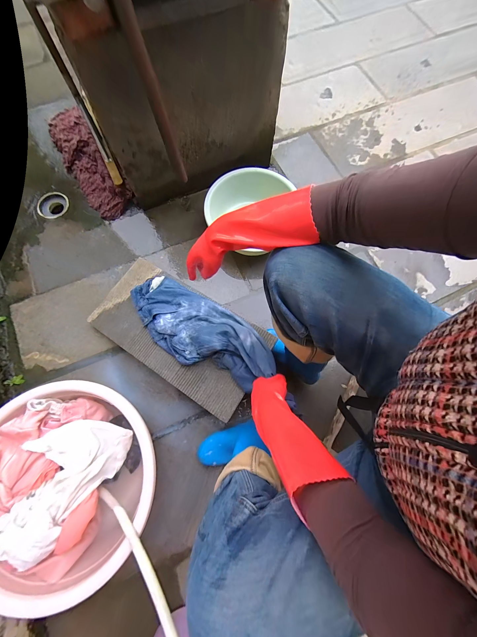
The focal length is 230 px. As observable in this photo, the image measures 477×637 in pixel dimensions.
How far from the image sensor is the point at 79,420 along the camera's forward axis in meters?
0.566

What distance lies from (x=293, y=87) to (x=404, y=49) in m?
0.879

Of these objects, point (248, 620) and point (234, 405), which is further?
point (234, 405)

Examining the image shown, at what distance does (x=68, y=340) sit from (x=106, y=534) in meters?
0.584

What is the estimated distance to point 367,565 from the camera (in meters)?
0.230

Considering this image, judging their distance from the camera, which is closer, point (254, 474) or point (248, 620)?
point (248, 620)

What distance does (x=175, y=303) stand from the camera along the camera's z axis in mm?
753

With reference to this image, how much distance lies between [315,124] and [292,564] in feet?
5.149

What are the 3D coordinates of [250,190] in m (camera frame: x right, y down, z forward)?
(0.046, -0.490, 0.872)

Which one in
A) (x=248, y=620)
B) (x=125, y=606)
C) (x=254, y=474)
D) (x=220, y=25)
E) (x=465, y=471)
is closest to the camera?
(x=465, y=471)

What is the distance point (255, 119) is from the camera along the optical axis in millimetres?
834

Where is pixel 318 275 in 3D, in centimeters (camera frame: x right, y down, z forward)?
(12.5, -6.7, 35.5)

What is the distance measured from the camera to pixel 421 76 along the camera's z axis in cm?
132.3

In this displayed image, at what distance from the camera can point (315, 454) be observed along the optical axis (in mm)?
341

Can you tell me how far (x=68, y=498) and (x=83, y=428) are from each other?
0.484 feet

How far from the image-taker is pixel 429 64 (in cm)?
137.5

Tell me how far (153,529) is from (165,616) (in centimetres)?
28.3

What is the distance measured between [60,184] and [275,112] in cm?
93.7

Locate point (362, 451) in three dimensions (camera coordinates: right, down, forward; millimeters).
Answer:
(233, 249, 427)

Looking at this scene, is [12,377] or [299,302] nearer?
[299,302]

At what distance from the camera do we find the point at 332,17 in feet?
4.899

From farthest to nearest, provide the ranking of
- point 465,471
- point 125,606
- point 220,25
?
point 125,606
point 220,25
point 465,471

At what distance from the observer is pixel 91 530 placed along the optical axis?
553mm
